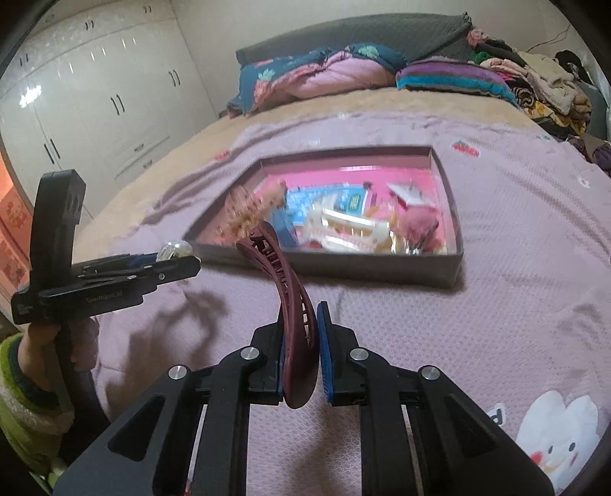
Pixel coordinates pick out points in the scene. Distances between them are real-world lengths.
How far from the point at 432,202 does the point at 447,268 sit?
11.4 cm

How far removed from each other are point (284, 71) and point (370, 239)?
128.4cm

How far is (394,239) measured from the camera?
20.0cm

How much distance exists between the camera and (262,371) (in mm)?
71

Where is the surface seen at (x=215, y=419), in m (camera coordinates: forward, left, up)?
(0.045, 0.022, -0.043)

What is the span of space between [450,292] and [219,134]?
1.208 m

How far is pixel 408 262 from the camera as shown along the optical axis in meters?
0.168

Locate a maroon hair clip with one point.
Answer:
[285, 282]

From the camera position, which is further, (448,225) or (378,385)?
(448,225)

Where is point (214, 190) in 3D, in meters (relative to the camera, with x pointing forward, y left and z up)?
(0.430, 0.177, 0.118)

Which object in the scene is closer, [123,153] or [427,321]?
[427,321]

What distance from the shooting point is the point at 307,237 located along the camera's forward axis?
9.77 inches

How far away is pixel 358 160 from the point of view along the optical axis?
1.143 ft

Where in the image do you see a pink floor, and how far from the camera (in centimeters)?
(448, 239), 19.2 centimeters

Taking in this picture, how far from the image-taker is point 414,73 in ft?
2.558

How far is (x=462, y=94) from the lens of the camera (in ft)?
2.290

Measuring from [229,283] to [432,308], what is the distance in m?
0.203

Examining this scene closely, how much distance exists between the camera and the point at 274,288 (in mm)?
225

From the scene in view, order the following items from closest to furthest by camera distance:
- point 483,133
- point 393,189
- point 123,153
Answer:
point 393,189, point 483,133, point 123,153
